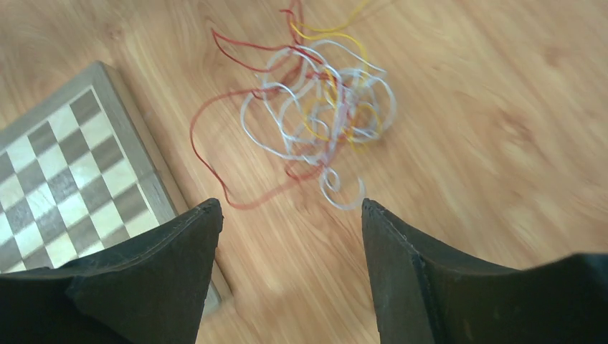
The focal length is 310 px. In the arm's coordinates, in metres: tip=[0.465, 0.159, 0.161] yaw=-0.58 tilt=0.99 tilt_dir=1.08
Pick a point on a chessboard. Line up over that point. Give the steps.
Chessboard: at (89, 191)
Going straight down, the gripper lands at: (318, 205)
Offset right in the image: about -0.232 m
Offset up in the image: about 0.014 m
Image right, in the arm's axes = (cos(yaw), sin(yaw)) = (cos(-0.58), sin(-0.58)) = (0.836, -0.548)
Image up, in the arm's axes = (-sin(yaw), cos(yaw)) = (0.548, 0.836)
Move = offset right * image right + offset up * image up = -0.232 * (0.836, -0.548) + 0.014 * (0.548, 0.836) = (-0.186, 0.139) m
New position = tip + move = (0.465, 0.159) + (-0.186, 0.139) = (0.279, 0.298) m
Distance to move = sqrt((-0.186)^2 + 0.139^2) = 0.232 m
Lined up before moving (within 0.02 m)? 0.232 >= 0.02, so no
